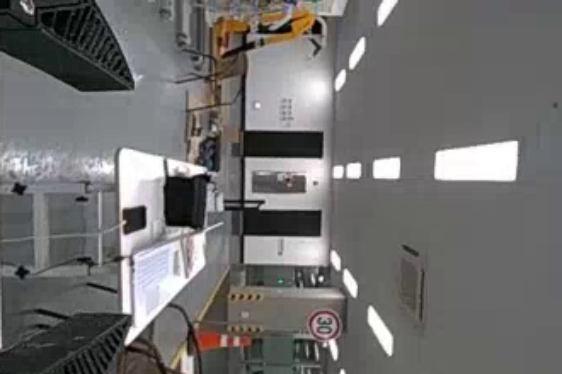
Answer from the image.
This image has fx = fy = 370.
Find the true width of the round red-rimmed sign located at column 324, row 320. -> It's about 18.4in across.
